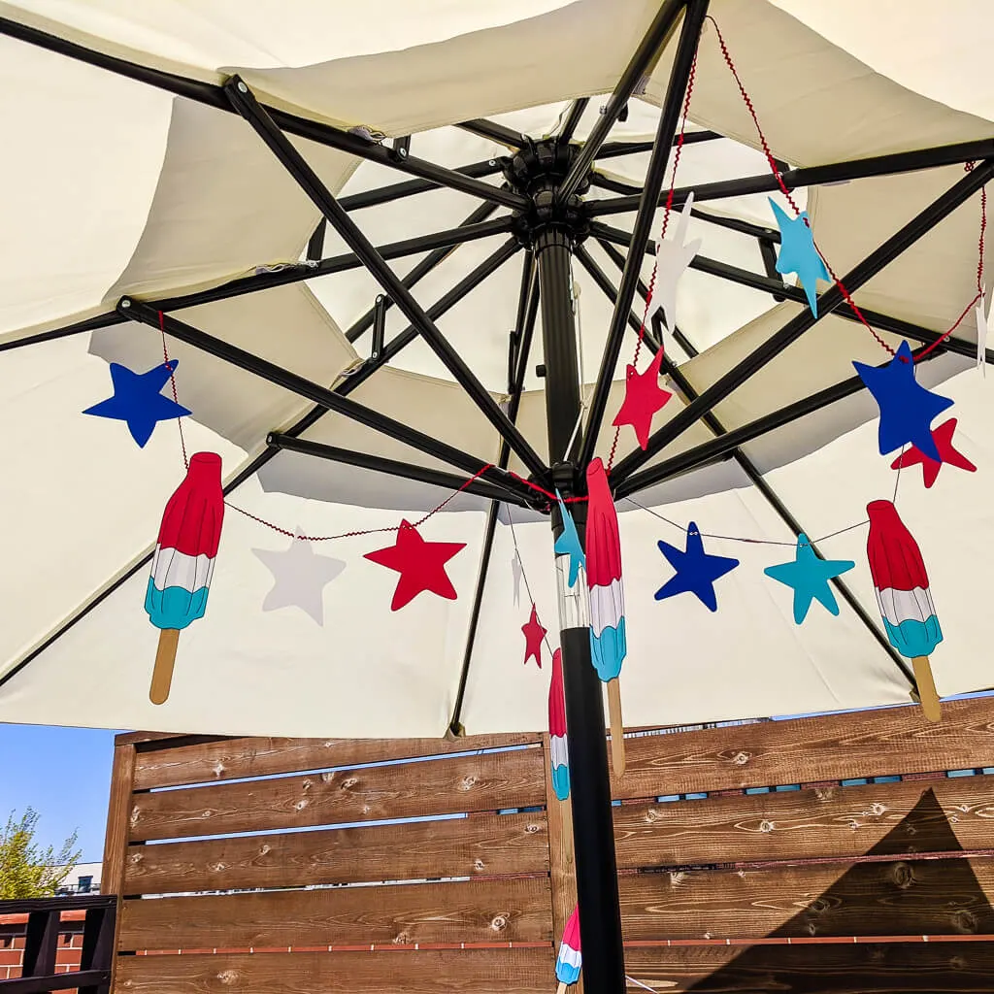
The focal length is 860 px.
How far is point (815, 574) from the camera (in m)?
1.802
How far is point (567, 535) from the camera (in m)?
1.638
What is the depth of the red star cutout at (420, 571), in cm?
197.9
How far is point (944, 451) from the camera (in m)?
1.693
